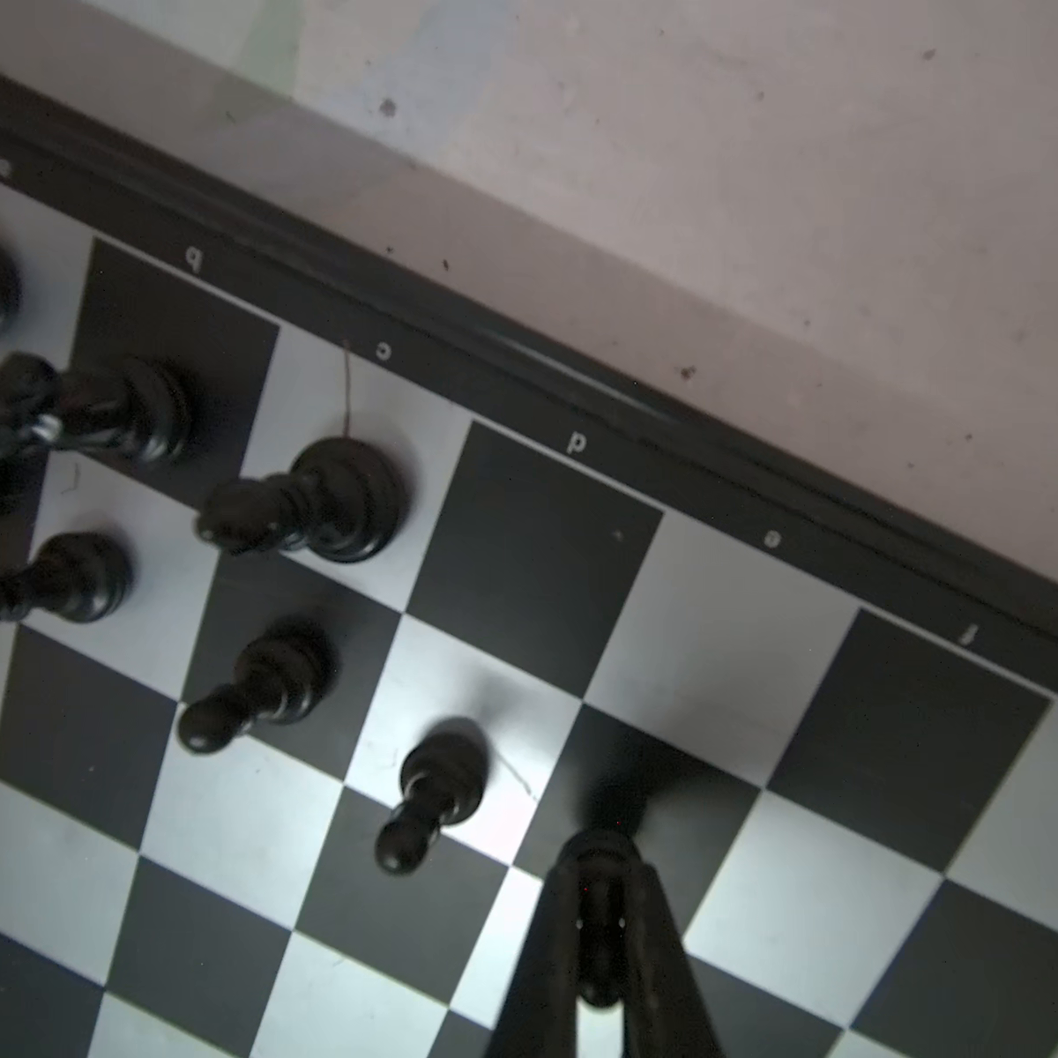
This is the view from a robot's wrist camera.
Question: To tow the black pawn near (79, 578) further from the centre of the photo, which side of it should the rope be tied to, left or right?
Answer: left

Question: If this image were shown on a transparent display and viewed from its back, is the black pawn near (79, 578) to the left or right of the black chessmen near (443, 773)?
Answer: right

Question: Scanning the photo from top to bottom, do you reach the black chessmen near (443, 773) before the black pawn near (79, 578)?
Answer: no

